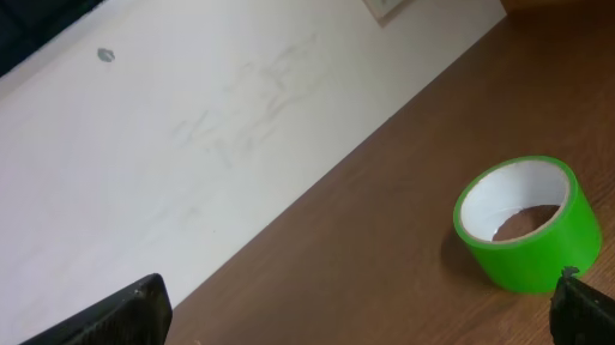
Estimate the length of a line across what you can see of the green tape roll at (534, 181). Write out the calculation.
Real span: about 8.0 cm
Opposite edges: (474, 255), (583, 195)
Span in the image = sqrt((583 - 474)^2 + (255 - 195)^2) = 124 px
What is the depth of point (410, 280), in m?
0.347
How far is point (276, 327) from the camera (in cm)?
41.3
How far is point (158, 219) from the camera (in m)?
0.576
